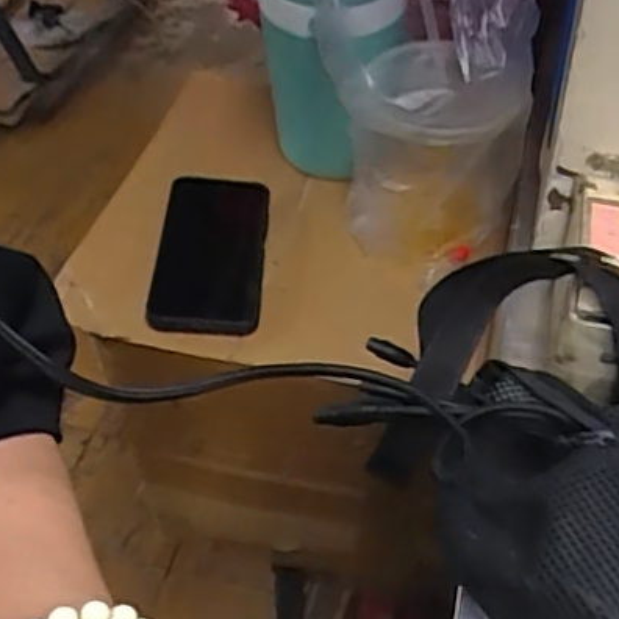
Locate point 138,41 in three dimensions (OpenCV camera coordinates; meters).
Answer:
(-0.413, -0.656, 2.268)

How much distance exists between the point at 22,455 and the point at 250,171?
19.30 inches

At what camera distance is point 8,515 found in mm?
280

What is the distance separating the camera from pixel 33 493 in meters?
0.29

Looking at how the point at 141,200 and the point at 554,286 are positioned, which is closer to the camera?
the point at 554,286

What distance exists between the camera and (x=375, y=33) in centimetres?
65.3

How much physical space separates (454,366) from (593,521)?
0.409 feet

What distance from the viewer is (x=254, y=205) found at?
76.7cm

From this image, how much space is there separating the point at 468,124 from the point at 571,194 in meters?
0.10

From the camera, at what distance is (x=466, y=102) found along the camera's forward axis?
0.58m

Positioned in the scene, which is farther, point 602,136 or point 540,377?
point 602,136

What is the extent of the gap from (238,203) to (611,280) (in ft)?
1.33

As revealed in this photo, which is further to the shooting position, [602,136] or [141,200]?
[141,200]

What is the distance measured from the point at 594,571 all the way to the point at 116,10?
7.533 ft

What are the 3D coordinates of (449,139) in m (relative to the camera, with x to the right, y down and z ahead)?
(0.095, -0.114, 0.597)

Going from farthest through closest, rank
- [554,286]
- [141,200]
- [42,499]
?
[141,200] → [554,286] → [42,499]

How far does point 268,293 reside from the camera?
72.3cm

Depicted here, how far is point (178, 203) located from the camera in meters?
0.77

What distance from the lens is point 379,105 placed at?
0.59 meters

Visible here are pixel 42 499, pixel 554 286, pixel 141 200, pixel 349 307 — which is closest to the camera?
pixel 42 499

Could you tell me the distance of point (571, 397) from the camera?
40.5 cm

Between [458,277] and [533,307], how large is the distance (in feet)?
0.38

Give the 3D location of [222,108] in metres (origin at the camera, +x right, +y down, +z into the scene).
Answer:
(-0.073, -0.173, 0.791)
